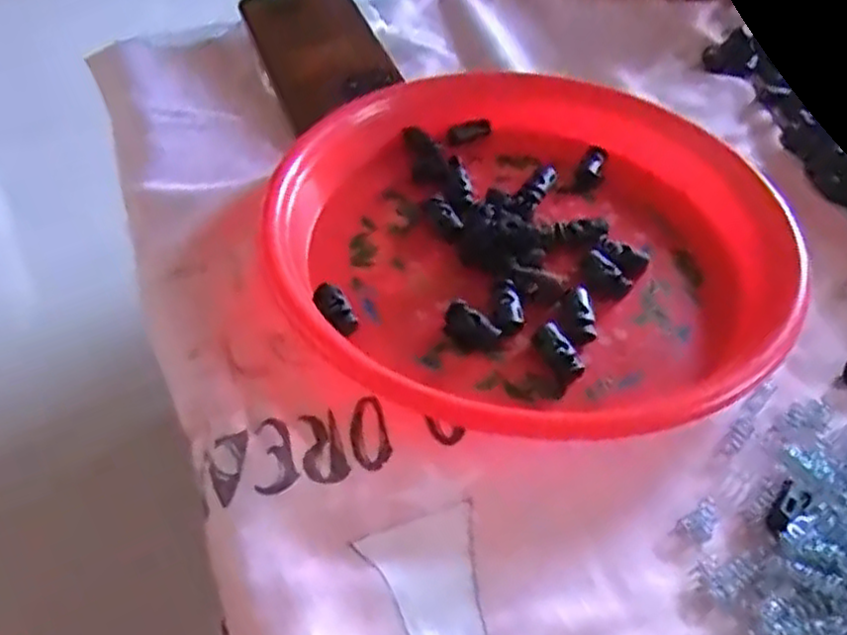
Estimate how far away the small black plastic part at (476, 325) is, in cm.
33.7
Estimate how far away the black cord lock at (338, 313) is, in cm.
34.4
